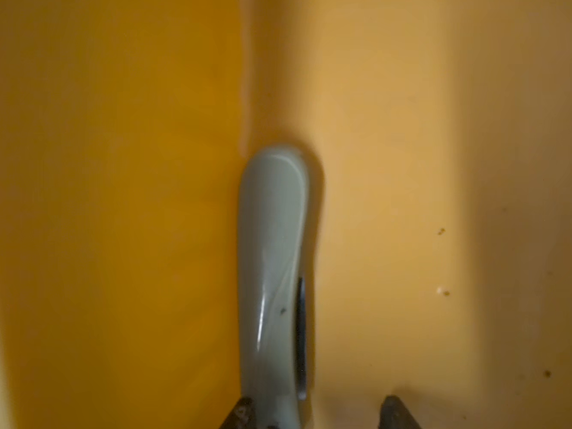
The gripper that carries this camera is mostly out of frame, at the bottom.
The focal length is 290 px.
What's the approach distance from the fingertips to the grey folded fruit knife near [273, 285]? Use cm.
roughly 1.5 cm
Tell me whether the grey folded fruit knife near [273, 285] sits left of the fingers. Reply YES or NO.
YES
